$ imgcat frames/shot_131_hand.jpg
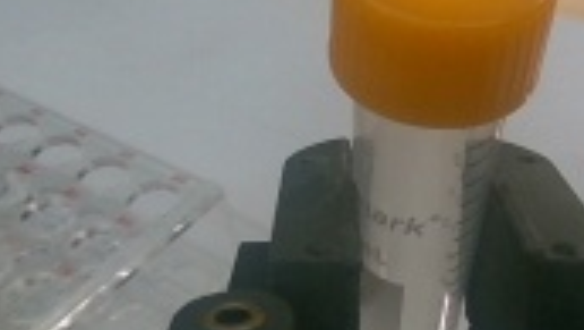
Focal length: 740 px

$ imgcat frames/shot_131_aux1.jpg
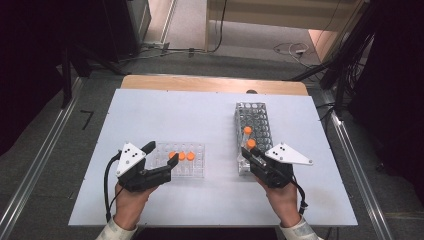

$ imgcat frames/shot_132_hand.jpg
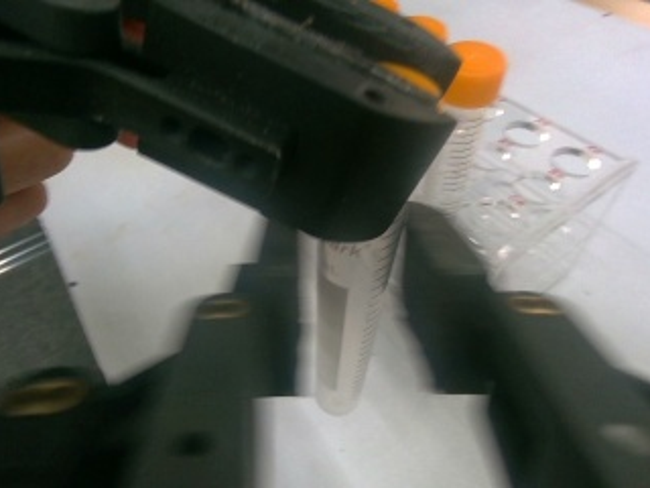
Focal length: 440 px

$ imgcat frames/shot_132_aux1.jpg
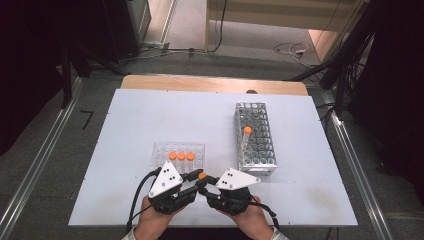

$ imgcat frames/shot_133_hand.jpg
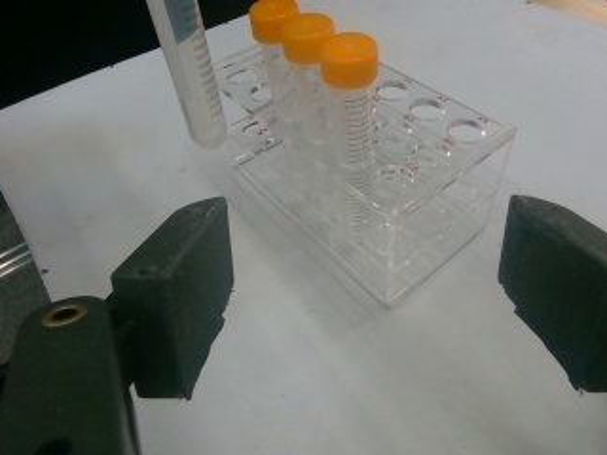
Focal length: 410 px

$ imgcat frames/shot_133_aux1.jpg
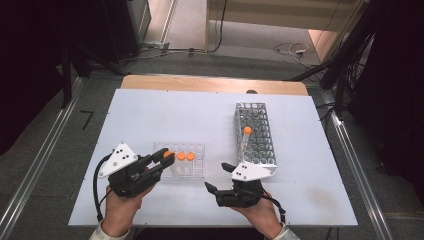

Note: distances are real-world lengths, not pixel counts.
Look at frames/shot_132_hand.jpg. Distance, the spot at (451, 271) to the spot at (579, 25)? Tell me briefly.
About 433 millimeters.
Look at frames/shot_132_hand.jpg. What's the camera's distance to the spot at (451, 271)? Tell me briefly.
Looks like 74 millimeters.
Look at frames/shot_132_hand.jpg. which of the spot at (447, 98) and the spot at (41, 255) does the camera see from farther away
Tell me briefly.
The spot at (41, 255), by depth.
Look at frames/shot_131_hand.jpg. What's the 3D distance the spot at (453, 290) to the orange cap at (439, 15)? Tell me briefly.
Estimated: 43 millimeters.
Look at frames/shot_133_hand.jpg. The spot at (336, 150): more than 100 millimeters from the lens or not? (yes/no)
Yes
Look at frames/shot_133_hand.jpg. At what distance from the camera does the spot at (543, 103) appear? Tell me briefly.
That's 302 millimeters.
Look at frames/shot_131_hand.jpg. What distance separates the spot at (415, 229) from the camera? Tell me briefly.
79 millimeters.
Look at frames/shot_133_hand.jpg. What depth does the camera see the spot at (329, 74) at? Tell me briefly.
Roughly 145 millimeters.
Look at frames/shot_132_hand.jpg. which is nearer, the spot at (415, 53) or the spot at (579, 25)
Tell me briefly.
The nearer one is the spot at (415, 53).
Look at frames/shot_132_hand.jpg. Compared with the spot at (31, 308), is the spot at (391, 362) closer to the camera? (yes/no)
Yes
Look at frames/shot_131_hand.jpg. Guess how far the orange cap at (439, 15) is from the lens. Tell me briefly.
57 millimeters or so.
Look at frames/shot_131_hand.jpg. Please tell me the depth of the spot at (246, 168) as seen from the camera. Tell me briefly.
Roughly 362 millimeters.
